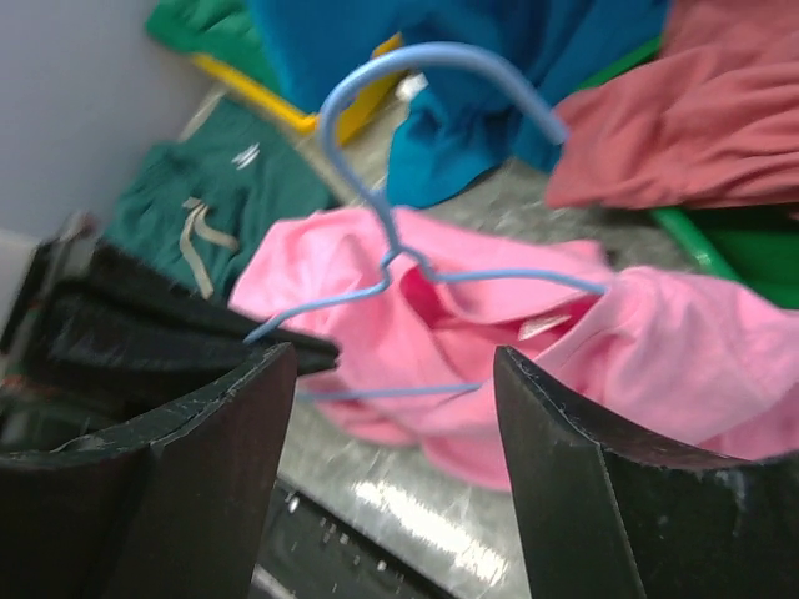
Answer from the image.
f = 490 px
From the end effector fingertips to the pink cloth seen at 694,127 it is 28.0 centimeters.
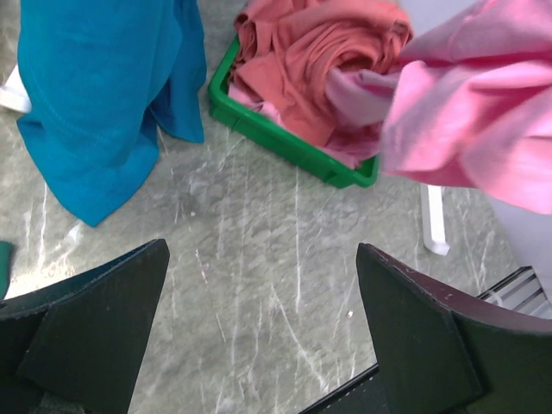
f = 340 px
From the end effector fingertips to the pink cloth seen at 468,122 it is 11.7 centimeters.
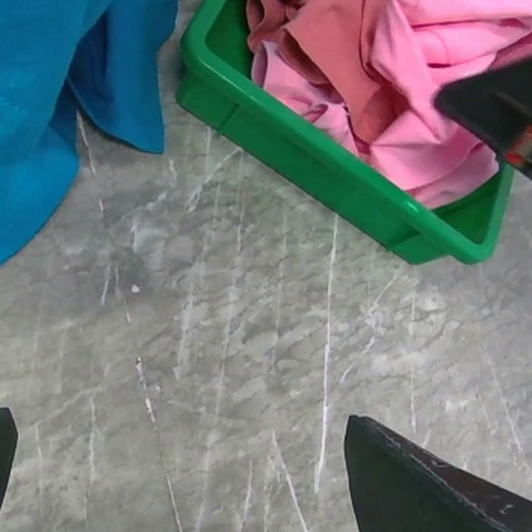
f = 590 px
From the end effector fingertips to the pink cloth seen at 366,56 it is 32.3 centimeters.
